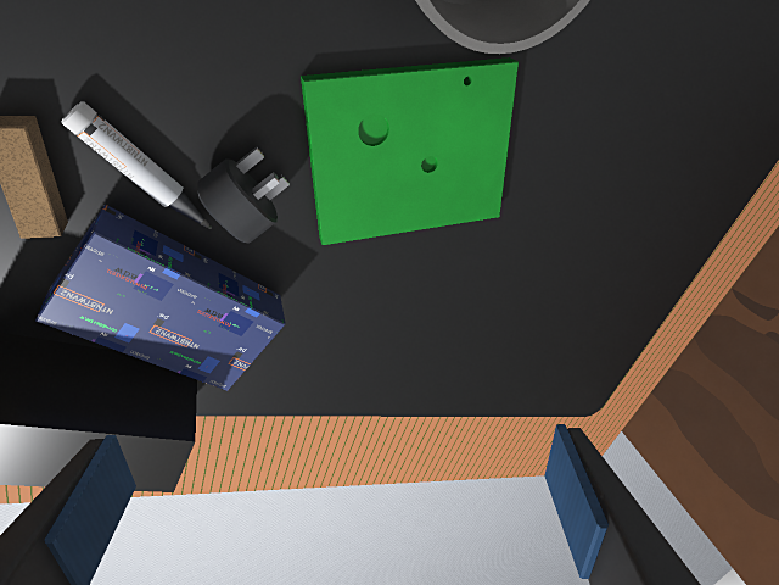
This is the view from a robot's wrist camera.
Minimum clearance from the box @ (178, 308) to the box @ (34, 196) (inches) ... 0.4
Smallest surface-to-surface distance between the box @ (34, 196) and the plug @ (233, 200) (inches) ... 2.9
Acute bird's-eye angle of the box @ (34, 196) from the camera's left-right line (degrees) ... 85
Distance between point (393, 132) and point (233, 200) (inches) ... 4.1
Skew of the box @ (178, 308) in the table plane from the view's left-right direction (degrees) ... 43
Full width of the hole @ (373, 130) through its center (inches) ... 0.7
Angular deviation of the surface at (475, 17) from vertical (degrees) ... 13
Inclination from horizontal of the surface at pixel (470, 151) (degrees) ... 0
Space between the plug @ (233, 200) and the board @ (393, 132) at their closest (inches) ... 0.6
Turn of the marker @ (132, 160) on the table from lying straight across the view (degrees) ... 55
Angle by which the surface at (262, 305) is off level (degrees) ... 89
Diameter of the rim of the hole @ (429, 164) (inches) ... 0.4
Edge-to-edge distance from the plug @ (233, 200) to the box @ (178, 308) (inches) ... 1.4
